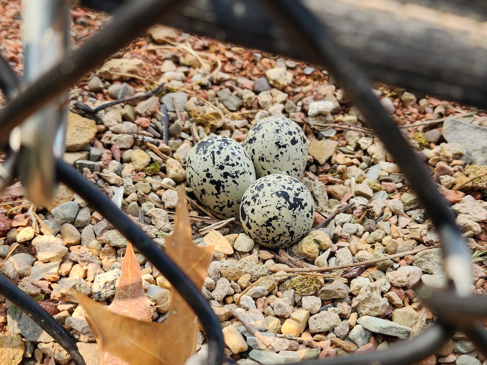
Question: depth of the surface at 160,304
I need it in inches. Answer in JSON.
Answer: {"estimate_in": 10.3}

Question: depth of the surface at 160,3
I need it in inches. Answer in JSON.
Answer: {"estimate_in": 5.4}

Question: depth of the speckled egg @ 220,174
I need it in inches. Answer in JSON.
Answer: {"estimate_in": 12.0}

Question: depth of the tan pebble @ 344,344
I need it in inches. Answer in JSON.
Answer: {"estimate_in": 10.1}

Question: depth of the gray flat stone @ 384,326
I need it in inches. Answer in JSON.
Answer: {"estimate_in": 10.1}

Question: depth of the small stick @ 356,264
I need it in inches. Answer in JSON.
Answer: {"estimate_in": 11.3}

